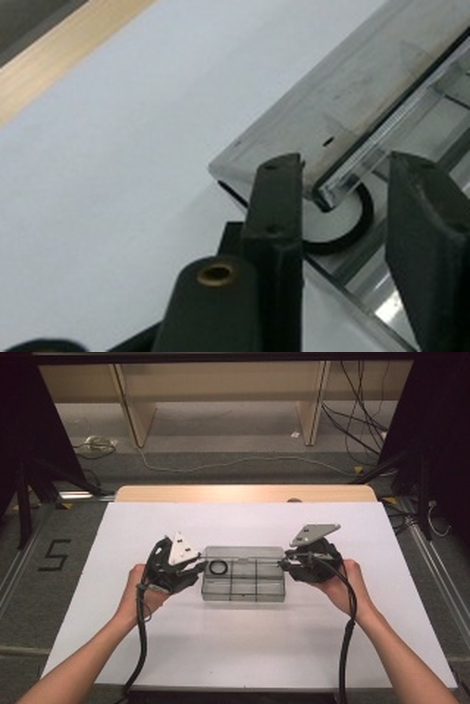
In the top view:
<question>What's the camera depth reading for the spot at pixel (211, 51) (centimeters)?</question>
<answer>Around 33 centimetres.</answer>
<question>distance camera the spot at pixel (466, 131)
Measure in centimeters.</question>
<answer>Roughly 22 centimetres.</answer>
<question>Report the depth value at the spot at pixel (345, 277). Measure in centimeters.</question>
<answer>Roughly 22 centimetres.</answer>
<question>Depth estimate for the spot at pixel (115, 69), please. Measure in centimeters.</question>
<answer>Estimated at 36 centimetres.</answer>
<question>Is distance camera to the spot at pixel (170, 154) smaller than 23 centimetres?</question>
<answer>no</answer>
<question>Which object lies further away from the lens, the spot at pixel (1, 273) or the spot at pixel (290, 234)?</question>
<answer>The spot at pixel (1, 273) is more distant.</answer>
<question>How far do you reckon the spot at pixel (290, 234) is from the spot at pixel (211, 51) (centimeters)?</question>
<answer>They're about 27 centimetres apart.</answer>
